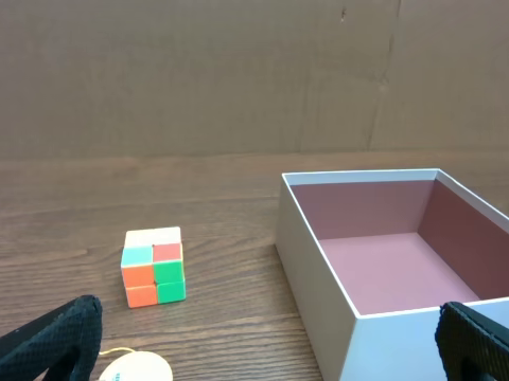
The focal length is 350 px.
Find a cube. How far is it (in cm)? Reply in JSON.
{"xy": [151, 266], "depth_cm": 28.4}
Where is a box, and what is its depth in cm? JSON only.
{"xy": [396, 245], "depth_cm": 41.5}
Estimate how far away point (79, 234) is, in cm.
39.2
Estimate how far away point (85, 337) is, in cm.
8.7
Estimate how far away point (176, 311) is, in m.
0.31
